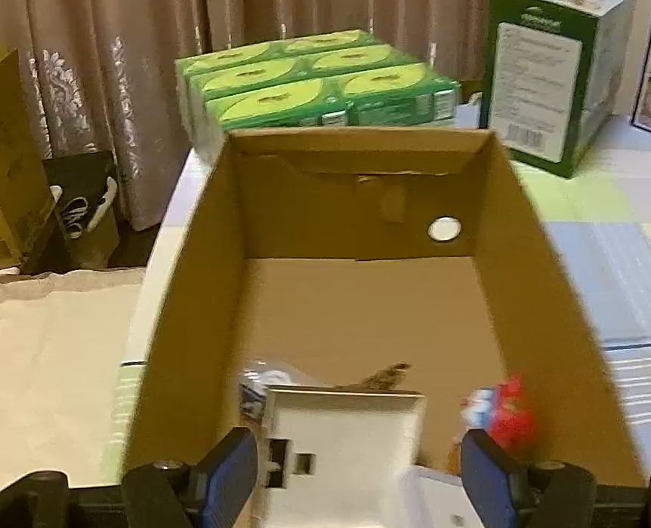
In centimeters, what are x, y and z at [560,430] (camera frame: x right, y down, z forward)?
(12.9, 9.1, 28.2)

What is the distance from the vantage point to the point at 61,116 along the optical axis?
159.2 centimetres

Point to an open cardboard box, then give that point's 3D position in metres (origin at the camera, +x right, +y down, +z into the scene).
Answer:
(195, 291), at (-0.079, 0.016, 0.337)

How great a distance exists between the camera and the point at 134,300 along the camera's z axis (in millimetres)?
884

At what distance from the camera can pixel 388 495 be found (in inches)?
11.17

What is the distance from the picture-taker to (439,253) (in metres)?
0.50

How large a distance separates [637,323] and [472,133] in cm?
21.8

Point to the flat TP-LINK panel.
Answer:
(338, 472)

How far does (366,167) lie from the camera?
1.457 feet

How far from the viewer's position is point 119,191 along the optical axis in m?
1.76

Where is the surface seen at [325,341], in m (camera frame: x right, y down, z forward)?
(-0.001, 0.059, 0.432)

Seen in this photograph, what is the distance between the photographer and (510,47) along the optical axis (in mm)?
570

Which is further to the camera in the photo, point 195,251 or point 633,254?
point 633,254

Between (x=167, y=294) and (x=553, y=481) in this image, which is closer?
(x=553, y=481)

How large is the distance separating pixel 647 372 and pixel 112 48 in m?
1.55

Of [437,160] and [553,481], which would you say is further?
[437,160]

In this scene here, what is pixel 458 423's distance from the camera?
367 millimetres

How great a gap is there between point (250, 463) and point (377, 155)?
0.34 meters

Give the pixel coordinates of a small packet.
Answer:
(251, 385)

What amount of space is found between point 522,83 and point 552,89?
36 millimetres

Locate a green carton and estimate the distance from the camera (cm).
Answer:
(557, 65), 54.7 cm
